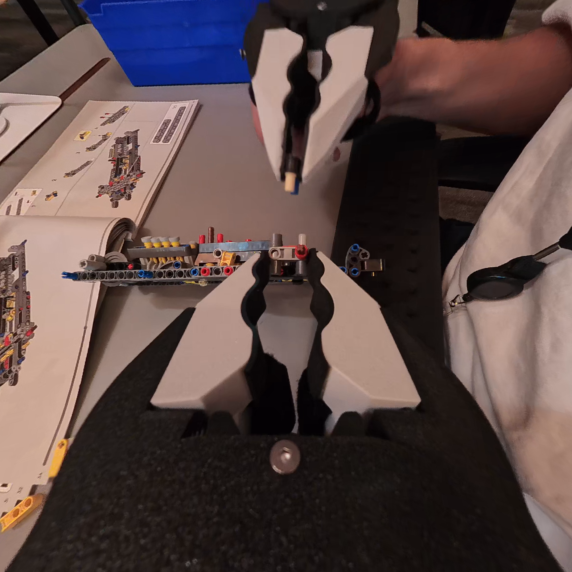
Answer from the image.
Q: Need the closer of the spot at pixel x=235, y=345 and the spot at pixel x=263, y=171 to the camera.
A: The spot at pixel x=235, y=345.
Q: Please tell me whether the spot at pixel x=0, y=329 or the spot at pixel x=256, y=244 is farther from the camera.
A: The spot at pixel x=0, y=329.
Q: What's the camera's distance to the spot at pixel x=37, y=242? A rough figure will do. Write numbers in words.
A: Ten inches.
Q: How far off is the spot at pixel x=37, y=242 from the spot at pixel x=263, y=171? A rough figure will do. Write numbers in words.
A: Ten inches.
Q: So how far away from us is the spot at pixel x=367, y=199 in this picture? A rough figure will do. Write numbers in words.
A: Ten inches.
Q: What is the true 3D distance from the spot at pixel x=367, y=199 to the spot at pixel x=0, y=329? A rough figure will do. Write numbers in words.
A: Fifteen inches.
